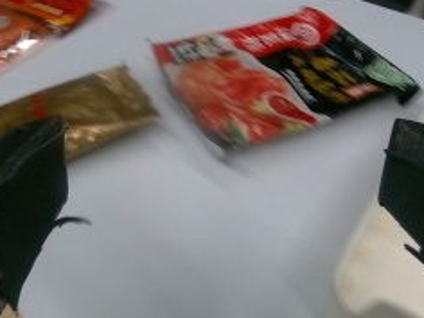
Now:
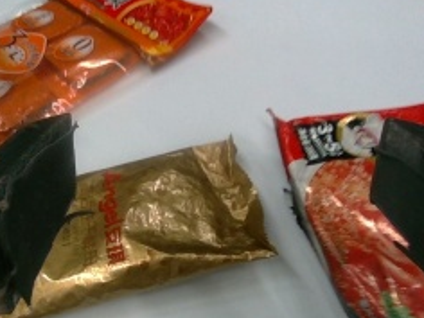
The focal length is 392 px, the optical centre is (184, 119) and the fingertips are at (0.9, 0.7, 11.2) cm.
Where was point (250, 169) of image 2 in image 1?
[139, 78]
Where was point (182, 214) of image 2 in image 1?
[93, 108]
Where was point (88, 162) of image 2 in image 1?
[19, 92]
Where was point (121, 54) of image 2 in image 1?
[31, 26]
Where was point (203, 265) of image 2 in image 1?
[110, 129]
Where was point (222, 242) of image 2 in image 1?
[123, 118]
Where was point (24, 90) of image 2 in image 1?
out of view
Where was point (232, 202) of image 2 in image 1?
[129, 101]
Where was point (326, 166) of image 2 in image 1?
[189, 65]
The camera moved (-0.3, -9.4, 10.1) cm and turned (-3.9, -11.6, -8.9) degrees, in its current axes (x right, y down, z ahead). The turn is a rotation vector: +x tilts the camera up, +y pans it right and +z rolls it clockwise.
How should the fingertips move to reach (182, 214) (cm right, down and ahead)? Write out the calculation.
Match in image 1: (93, 108)
Lens distortion: small
Without the rotation = (93, 108) rotated by (3.9, 11.6, 8.9) degrees = (178, 74)
Disparity in y = 74 - 214 = -140 px
Pixels from centre = 74 - 119 = -45 px
Depth = (focal length * move down - pixels from centre * move ahead) / disparity = (392 * (-9.4) - (-45) * 10.1) / (-140) = (-3684.8 - (-454.5)) / (-140) = -3230.3 / (-140) = 23.1 cm
Right of the camera = (x - centre x) * depth / focal length = (182 - 184) * 23.1 / 392 = -0.1 cm
Down from the camera = (y - centre y) * depth / focal length = (214 - 119) * 23.1 / 392 = 5.6 cm
Offset = (right, down, depth) - fingertips = (-0.1, 5.6, 23.1) - (0.9, 0.7, 11.2) = (-1.0, 4.9, 11.9) cm
Between the fingers? no
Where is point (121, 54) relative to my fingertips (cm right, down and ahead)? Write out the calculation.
Match in image 1: (31, 26)
Lens distortion: small
Without the rotation = (31, 26) rotated by (3.9, 11.6, 8.9) degrees = (132, -13)
Disparity in y = -13 - 54 = -67 px
Pixels from centre = -13 - 119 = -132 px
Depth = (focal length * move down - pixels from centre * move ahead) / disparity = (392 * (-9.4) - (-132) * 10.1) / (-67) = (-3684.8 - (-1333.2)) / (-67) = -2351.6 / (-67) = 35.1 cm
Right of the camera = (x - centre x) * depth / focal length = (121 - 184) * 35.1 / 392 = -5.6 cm
Down from the camera = (y - centre y) * depth / focal length = (54 - 119) * 35.1 / 392 = -5.8 cm
Offset = (right, down, depth) - fingertips = (-5.6, -5.8, 35.1) - (0.9, 0.7, 11.2) = (-6.5, -6.5, 23.9) cm
Between the fingers? no
